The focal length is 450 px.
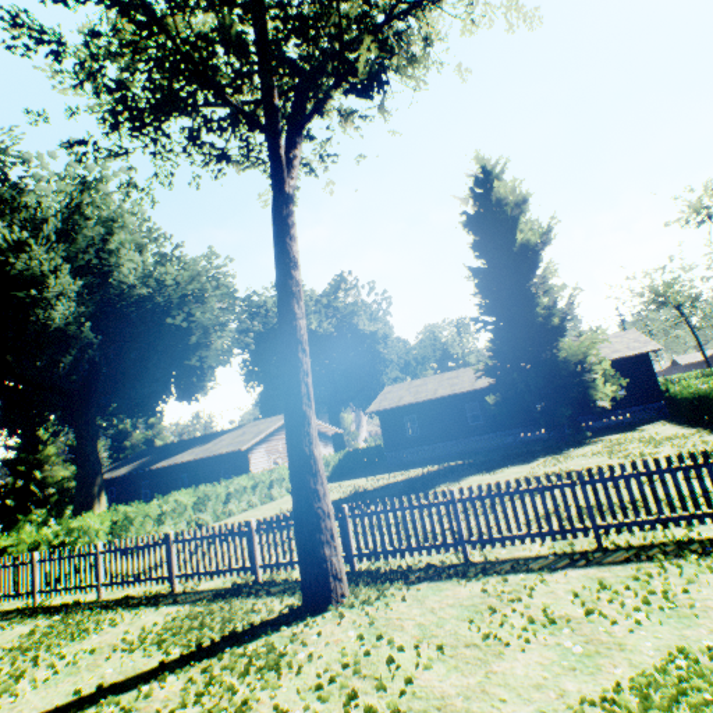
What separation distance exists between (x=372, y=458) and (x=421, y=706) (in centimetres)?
3740

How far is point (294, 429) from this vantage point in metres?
8.85

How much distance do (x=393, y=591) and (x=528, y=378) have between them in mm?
20122

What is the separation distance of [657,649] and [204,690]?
5512 mm

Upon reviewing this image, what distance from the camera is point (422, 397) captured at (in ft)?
114

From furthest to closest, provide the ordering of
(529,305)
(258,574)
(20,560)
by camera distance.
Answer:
(529,305) → (20,560) → (258,574)

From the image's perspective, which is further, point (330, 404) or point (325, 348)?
point (330, 404)

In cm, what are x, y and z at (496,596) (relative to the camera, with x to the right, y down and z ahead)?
(217, 365, 704)

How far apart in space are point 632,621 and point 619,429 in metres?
26.4

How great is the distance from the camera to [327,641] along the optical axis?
6.89 m

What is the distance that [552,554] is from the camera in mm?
8384

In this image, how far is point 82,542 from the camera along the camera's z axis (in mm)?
17508

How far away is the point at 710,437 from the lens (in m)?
17.5

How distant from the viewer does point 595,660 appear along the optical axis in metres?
4.94

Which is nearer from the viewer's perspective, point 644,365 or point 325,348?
point 644,365

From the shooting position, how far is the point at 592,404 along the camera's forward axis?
2579cm

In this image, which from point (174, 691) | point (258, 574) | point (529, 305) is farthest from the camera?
point (529, 305)

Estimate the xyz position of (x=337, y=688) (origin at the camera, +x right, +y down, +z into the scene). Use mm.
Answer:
(-201, 3900, 5635)

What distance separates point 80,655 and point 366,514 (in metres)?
5.71

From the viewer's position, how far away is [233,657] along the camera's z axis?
280 inches

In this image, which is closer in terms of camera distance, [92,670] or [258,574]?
[92,670]

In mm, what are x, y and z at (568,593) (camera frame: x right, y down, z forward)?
(3136, 3458, 6675)

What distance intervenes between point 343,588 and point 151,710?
3.28m
